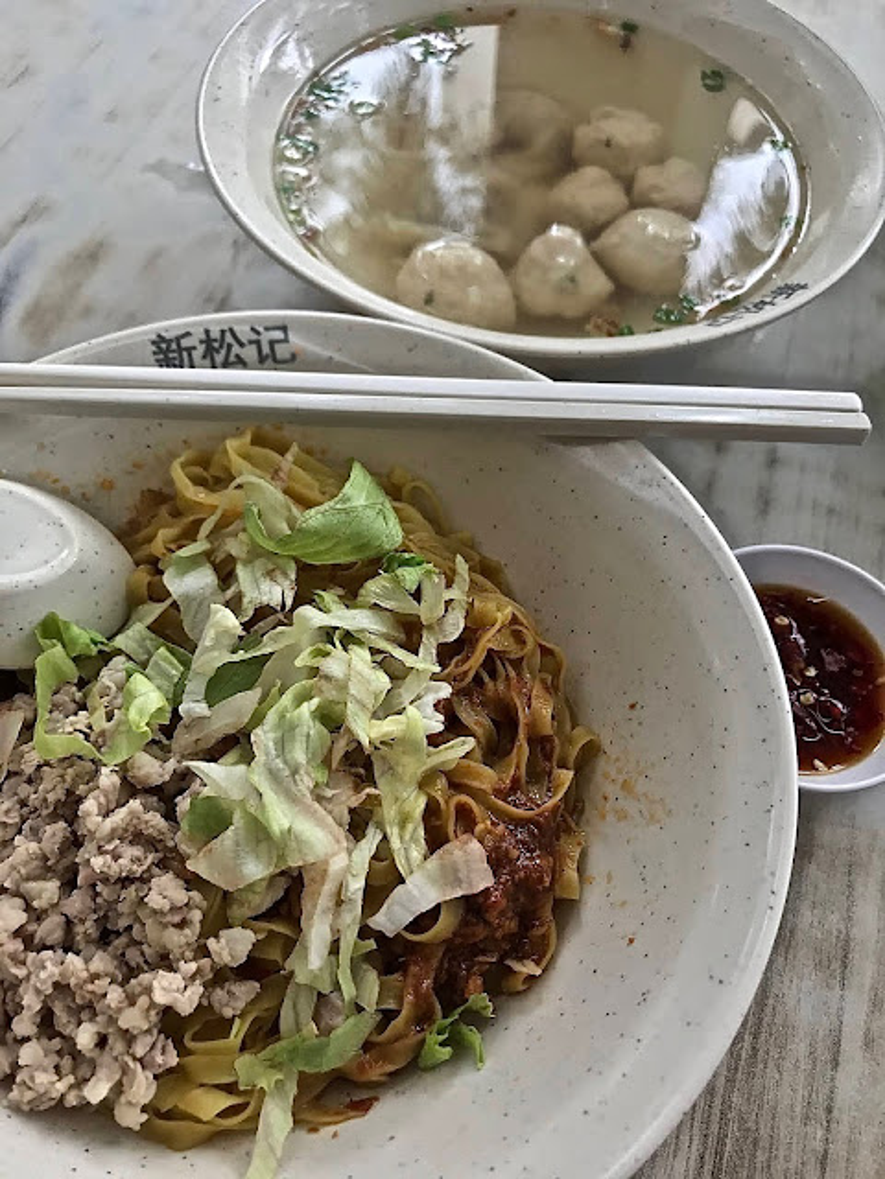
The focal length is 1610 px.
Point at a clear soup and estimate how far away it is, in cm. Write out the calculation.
Position in the image: (542, 175)
Endpoints: (277, 146), (804, 201)
Size in the image = √((804 - 277)² + (201 - 146)²) = 530 px
Actual size ≈ 13.9 cm
Distance = focal length × actual size / size in the image = 1610 × 13.9 / 530 = 42.2 cm
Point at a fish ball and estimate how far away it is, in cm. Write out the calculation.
Position in the image: (458, 284)
Endpoints: (404, 264), (515, 308)
Size in the image = √((515 - 404)² + (308 - 264)²) = 119 px
Actual size ≈ 2.9 cm
Distance = focal length × actual size / size in the image = 1610 × 2.9 / 119 = 39.2 cm
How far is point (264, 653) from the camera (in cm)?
30.2
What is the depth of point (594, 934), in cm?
29.9
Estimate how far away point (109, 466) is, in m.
0.335
